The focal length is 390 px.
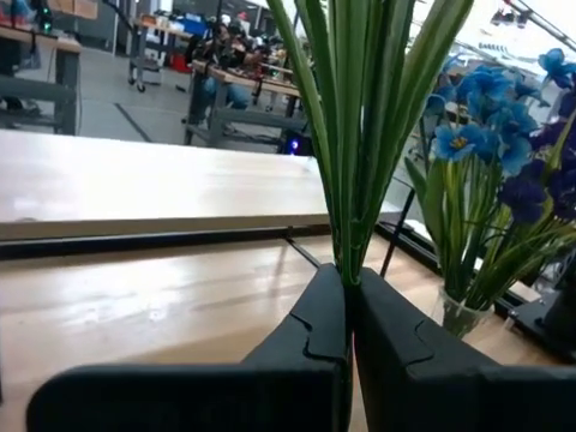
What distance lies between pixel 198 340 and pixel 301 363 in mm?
374

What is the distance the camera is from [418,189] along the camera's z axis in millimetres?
316

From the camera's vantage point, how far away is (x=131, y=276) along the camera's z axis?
1.547 ft

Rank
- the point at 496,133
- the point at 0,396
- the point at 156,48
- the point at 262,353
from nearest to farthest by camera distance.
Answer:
1. the point at 262,353
2. the point at 496,133
3. the point at 0,396
4. the point at 156,48

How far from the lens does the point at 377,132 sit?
0.295 feet

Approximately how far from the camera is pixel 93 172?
34.5 cm

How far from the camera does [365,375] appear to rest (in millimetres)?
84

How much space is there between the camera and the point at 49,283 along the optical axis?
426 millimetres

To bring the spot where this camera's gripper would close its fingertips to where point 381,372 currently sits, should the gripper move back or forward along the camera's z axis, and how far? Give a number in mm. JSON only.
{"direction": "back", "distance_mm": 36}

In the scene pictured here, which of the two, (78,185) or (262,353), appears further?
(78,185)

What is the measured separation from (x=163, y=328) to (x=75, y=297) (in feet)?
0.323

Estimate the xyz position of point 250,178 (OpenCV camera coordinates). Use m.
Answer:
(-0.042, -0.043, 0.448)

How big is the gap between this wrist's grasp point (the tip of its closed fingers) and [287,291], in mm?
430

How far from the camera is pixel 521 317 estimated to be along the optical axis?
566 millimetres

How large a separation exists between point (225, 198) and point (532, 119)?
0.261 m

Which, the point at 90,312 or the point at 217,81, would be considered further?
the point at 217,81

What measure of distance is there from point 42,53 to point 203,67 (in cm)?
130.4

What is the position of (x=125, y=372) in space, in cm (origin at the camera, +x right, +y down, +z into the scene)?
(-1.5, 1.4, 3.6)

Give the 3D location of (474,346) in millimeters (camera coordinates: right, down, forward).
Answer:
(260, 182, 521)

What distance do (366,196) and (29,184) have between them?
29.3cm

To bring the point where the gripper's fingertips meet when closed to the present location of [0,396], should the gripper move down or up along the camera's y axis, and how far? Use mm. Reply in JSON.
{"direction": "down", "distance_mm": 113}

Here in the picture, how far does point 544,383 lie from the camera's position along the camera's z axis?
0.109ft

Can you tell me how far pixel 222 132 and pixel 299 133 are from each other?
2.281 feet

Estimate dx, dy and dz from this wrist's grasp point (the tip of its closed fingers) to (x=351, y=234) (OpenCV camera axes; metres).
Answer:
(-0.002, -0.015, -0.012)

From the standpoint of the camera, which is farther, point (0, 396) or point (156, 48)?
point (156, 48)

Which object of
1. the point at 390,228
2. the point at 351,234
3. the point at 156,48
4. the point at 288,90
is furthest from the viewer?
the point at 156,48

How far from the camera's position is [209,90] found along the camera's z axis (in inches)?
142.95
